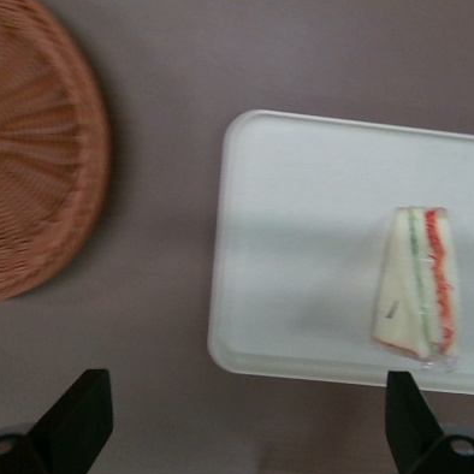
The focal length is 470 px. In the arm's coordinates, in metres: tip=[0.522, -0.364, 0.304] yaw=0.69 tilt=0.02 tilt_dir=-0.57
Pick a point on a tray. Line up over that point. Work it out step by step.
Tray: at (312, 190)
Spot straight below the gripper: (270, 223)
Gap right in the picture ≈ 0.040 m
Gap up in the picture ≈ 0.032 m
Picture right, in the arm's axes = (cos(yaw), sin(yaw)) = (cos(0.69), sin(0.69)) = (0.771, 0.637)
Picture up, in the arm's axes = (-sin(yaw), cos(yaw)) = (-0.637, 0.771)
Move = gap right × picture right + gap up × picture up = 0.040 × (0.771, 0.637) + 0.032 × (-0.637, 0.771) = (0.010, 0.050) m
Goal = tip + move = (0.522, -0.364) + (0.010, 0.050) = (0.532, -0.314) m
Distance to move = √(0.010² + 0.050²) = 0.051 m
Lined up before moving (within 0.02 m)? 0.051 ≥ 0.02, so no
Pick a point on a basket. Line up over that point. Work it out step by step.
Basket: at (4, 136)
Spot straight below the gripper: (270, 223)
Gap right in the picture ≈ -0.242 m
Gap up in the picture ≈ 0.087 m
Picture right, in the arm's axes = (cos(yaw), sin(yaw)) = (cos(0.69), sin(0.69)) = (0.771, 0.637)
Picture up, in the arm's axes = (-sin(yaw), cos(yaw)) = (-0.637, 0.771)
Move = gap right × picture right + gap up × picture up = -0.242 × (0.771, 0.637) + 0.087 × (-0.637, 0.771) = (-0.242, -0.087) m
Goal = tip + move = (0.522, -0.364) + (-0.242, -0.087) = (0.280, -0.451) m
Distance to move = √((-0.242)² + (-0.087)²) = 0.257 m
Lined up before moving (within 0.02 m)? 0.257 ≥ 0.02, so no
